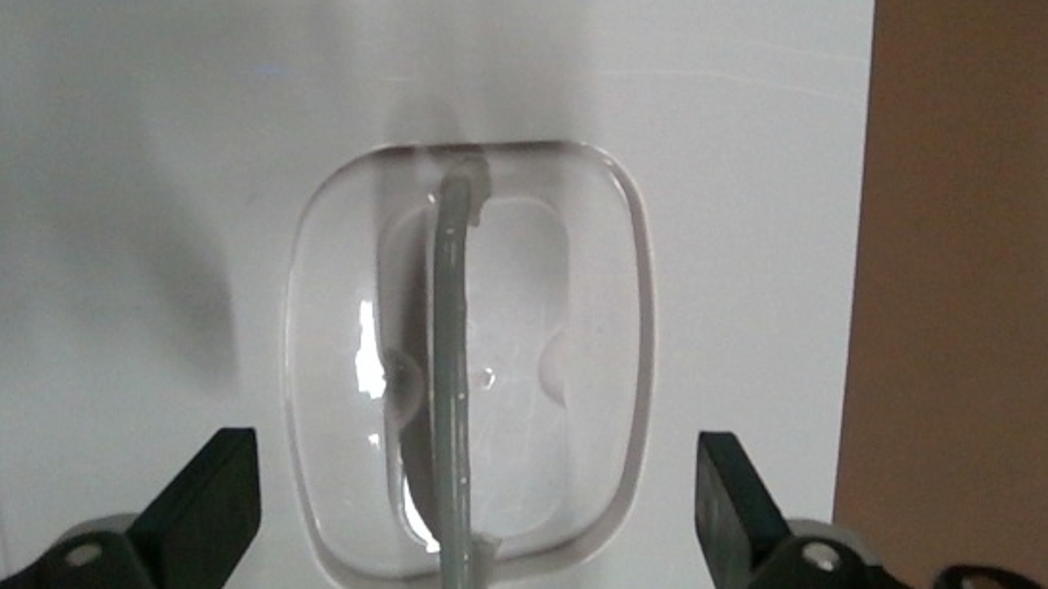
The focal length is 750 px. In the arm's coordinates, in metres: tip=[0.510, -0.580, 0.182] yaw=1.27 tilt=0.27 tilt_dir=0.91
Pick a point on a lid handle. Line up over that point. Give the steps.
Lid handle: pixel (453, 373)
Where the gripper would land: (453, 403)
Error right in the picture ≈ 0.000 m
Error up in the picture ≈ 0.009 m
Picture right, in the arm's axes = (cos(yaw), sin(yaw)) = (cos(1.27), sin(1.27)) = (0.296, 0.955)
Picture up, in the arm's axes = (-sin(yaw), cos(yaw)) = (-0.955, 0.296)
Move = error right * picture right + error up * picture up = 0.000 * (0.296, 0.955) + 0.009 * (-0.955, 0.296) = (-0.009, 0.003) m
Target = tip + move = (0.510, -0.580) + (-0.009, 0.003) = (0.501, -0.577) m
Distance to move = sqrt((-0.009)^2 + 0.003^2) = 0.009 m
Lined up to begin with (within 0.02 m)? 0.009 < 0.02, so yes
